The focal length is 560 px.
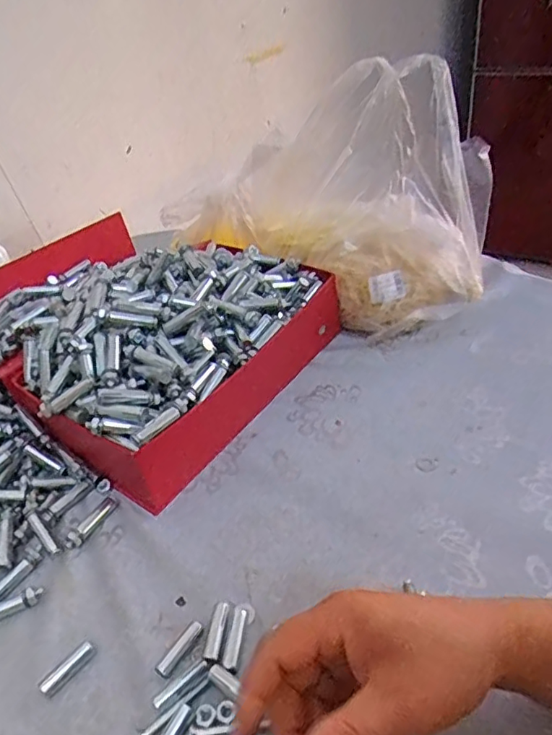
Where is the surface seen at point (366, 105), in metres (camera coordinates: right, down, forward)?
(0.098, -0.284, 0.602)

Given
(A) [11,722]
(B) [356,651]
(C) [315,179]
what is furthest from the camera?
(C) [315,179]

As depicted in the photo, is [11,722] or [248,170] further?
[248,170]

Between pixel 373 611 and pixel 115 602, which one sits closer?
pixel 373 611

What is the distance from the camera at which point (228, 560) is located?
438 millimetres

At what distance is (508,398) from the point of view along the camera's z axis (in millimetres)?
535

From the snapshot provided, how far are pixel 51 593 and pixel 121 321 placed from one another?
0.751ft

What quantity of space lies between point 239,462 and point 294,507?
0.078 meters

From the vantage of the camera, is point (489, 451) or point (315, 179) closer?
point (489, 451)

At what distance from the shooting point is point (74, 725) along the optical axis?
0.361 m

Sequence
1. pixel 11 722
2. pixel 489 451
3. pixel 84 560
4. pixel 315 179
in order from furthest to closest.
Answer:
pixel 315 179, pixel 489 451, pixel 84 560, pixel 11 722

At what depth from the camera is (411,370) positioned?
58.4 cm

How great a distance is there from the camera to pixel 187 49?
1036 millimetres

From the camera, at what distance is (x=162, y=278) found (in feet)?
1.846

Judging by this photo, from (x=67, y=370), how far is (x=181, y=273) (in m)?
0.153

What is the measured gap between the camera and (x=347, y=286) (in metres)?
0.595

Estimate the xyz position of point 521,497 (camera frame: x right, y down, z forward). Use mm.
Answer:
(199, 105, 452)

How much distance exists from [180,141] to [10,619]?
84.7cm

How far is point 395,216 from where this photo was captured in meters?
0.617

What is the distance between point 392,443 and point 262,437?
0.405 feet

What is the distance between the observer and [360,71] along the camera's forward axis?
58.2cm

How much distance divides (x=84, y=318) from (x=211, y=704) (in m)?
0.335

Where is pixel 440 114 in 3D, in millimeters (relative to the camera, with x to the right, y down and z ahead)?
(168, -259, 570)
